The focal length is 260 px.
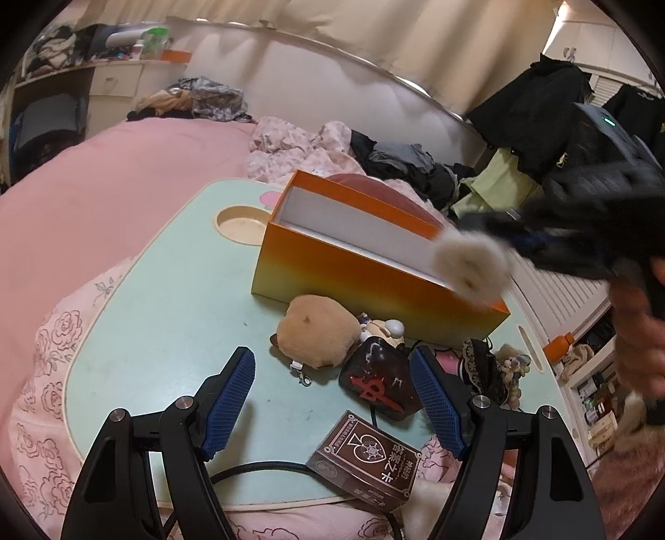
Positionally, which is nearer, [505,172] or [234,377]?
[234,377]

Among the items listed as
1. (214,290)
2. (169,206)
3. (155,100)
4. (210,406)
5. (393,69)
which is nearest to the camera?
(210,406)

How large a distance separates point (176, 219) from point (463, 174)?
4.662 feet

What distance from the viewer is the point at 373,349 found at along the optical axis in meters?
0.156

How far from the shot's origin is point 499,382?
0.153 meters

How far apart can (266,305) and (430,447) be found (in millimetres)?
164

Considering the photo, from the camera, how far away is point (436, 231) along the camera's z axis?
28.4cm

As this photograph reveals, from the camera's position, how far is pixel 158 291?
0.531 ft

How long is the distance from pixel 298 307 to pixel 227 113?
1.352 metres

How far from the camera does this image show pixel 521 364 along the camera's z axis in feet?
0.505

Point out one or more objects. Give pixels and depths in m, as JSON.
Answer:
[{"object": "pouch", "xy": [380, 381], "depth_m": 0.147}, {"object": "bench", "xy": [166, 299], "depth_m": 0.161}, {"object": "plush toy", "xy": [317, 332], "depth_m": 0.160}, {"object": "box", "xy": [374, 266], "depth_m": 0.171}, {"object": "card pack", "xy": [368, 459], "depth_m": 0.104}]

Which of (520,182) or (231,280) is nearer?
(231,280)

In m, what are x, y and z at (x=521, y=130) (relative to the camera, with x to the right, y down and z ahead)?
(0.837, -0.675, 0.748)

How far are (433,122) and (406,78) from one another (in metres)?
0.314

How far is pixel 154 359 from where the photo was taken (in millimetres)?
127

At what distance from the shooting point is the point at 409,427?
6.36 inches

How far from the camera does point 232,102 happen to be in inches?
39.87

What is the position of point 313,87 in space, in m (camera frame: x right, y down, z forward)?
(-0.100, -1.043, 1.069)
